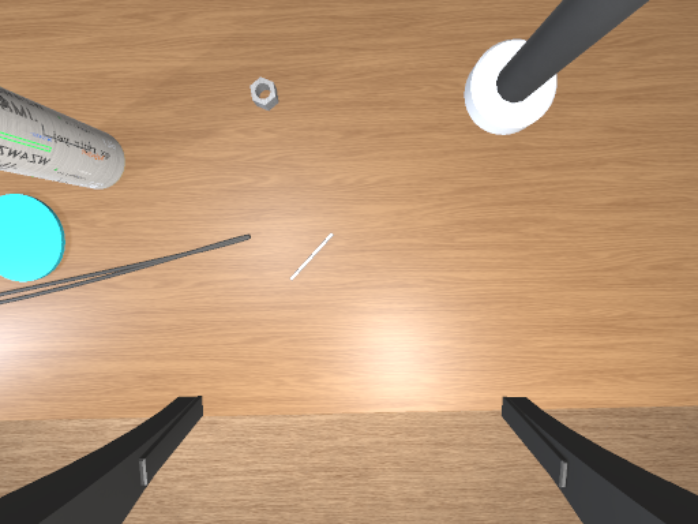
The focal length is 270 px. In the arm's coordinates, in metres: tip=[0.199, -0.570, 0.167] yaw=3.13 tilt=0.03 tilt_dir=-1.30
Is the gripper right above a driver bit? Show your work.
Driver bit: pixel (312, 255)
Where the gripper would land: (352, 290)
Offset right in the picture ≈ -0.047 m
Offset up in the picture ≈ 0.041 m
Picture right, in the arm's axes = (cos(yaw), sin(yaw)) = (cos(3.13), sin(3.13)) = (-1.000, 0.012)
Picture up, in the arm's axes = (-sin(yaw), cos(yaw)) = (-0.012, -1.000)
Move = offset right * picture right + offset up * picture up = -0.047 * (-1.000, 0.012) + 0.041 * (-0.012, -1.000) = (0.047, -0.042) m
Goal = tip + move = (0.199, -0.570) + (0.047, -0.042) = (0.246, -0.612) m
Distance to move = sqrt(0.047^2 + (-0.042)^2) = 0.063 m
Lined up (within 0.02 m)? 0.063 >= 0.02, so no
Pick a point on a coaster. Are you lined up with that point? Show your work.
Coaster: pixel (29, 238)
Where the gripper would land: (352, 290)
Offset right in the picture ≈ -0.385 m
Offset up in the picture ≈ 0.063 m
Picture right, in the arm's axes = (cos(yaw), sin(yaw)) = (cos(3.13), sin(3.13)) = (-1.000, 0.012)
Picture up, in the arm's axes = (-sin(yaw), cos(yaw)) = (-0.012, -1.000)
Move = offset right * picture right + offset up * picture up = -0.385 * (-1.000, 0.012) + 0.063 * (-0.012, -1.000) = (0.384, -0.068) m
Goal = tip + move = (0.199, -0.570) + (0.384, -0.068) = (0.583, -0.638) m
Distance to move = sqrt(0.384^2 + (-0.068)^2) = 0.390 m
Lined up (within 0.02 m)? 0.390 >= 0.02, so no
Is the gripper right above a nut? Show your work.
Nut: pixel (262, 88)
Where the gripper would land: (352, 290)
Offset right in the picture ≈ -0.102 m
Offset up in the picture ≈ 0.229 m
Picture right, in the arm's axes = (cos(yaw), sin(yaw)) = (cos(3.13), sin(3.13)) = (-1.000, 0.012)
Picture up, in the arm's axes = (-sin(yaw), cos(yaw)) = (-0.012, -1.000)
Move = offset right * picture right + offset up * picture up = -0.102 * (-1.000, 0.012) + 0.229 * (-0.012, -1.000) = (0.099, -0.230) m
Goal = tip + move = (0.199, -0.570) + (0.099, -0.230) = (0.298, -0.800) m
Distance to move = sqrt(0.099^2 + (-0.230)^2) = 0.250 m
Lined up (within 0.02 m)? 0.250 >= 0.02, so no
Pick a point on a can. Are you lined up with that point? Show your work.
Can: pixel (56, 145)
Where the gripper would land: (352, 290)
Offset right in the picture ≈ -0.264 m
Offset up in the picture ≈ 0.144 m
Picture right, in the arm's axes = (cos(yaw), sin(yaw)) = (cos(3.13), sin(3.13)) = (-1.000, 0.012)
Picture up, in the arm's axes = (-sin(yaw), cos(yaw)) = (-0.012, -1.000)
Move = offset right * picture right + offset up * picture up = -0.264 * (-1.000, 0.012) + 0.144 * (-0.012, -1.000) = (0.262, -0.147) m
Goal = tip + move = (0.199, -0.570) + (0.262, -0.147) = (0.461, -0.717) m
Distance to move = sqrt(0.262^2 + (-0.147)^2) = 0.300 m
Lined up (within 0.02 m)? 0.300 >= 0.02, so no
